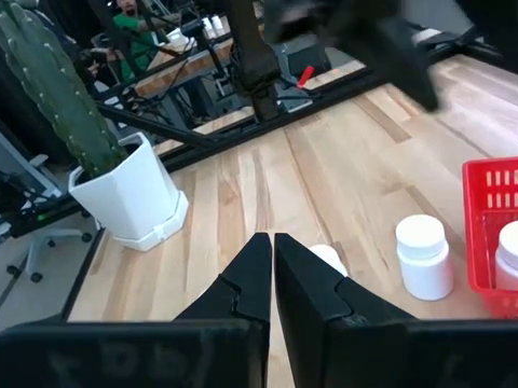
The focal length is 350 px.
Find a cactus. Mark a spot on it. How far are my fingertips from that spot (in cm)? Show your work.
Where the fingertips would meet: at (279, 251), depth ≈ 10.9 cm
Cactus: at (39, 64), depth ≈ 41.4 cm
Ahead = object depth − fingertip depth = 41.4 − 10.9 = 30.5 cm
Right of the fingertips ≈ -25.5 cm
Down from the fingertips ≈ -17.0 cm
Distance = √(ahead² + right² + down²) = √(30.5² + (-25.5)² + (-17.0)²) = 43.2 cm
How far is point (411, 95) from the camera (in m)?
0.193
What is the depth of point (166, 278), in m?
0.475
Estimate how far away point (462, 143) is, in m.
0.448
